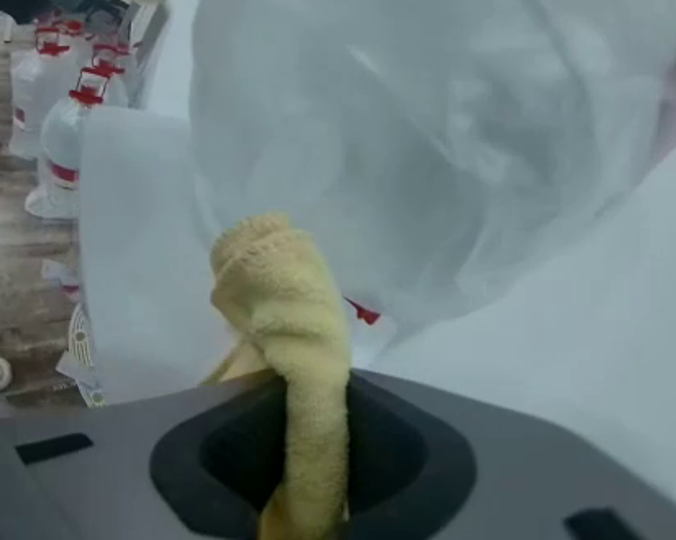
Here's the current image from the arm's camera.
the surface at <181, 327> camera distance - 0.10 metres
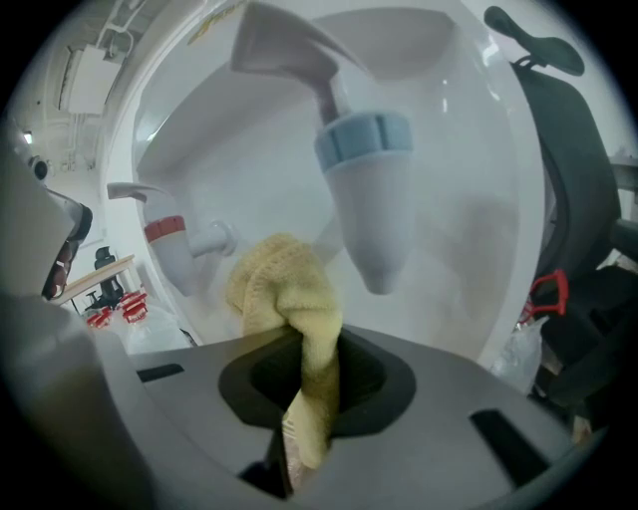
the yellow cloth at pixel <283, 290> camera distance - 0.09 metres
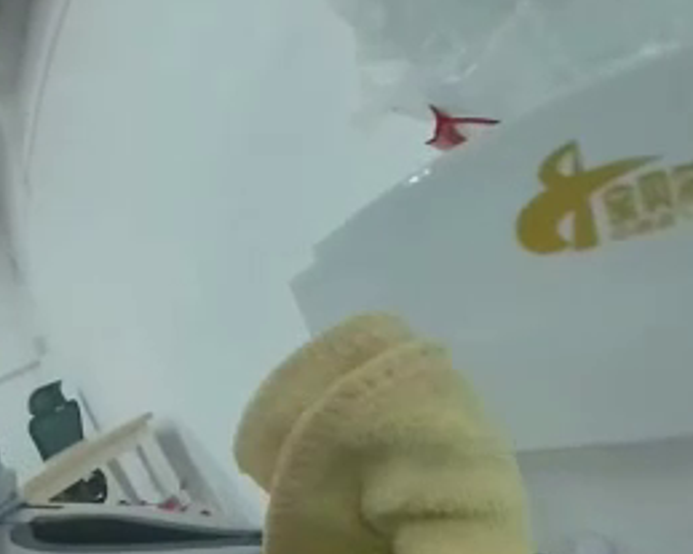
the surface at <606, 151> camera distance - 0.08 metres
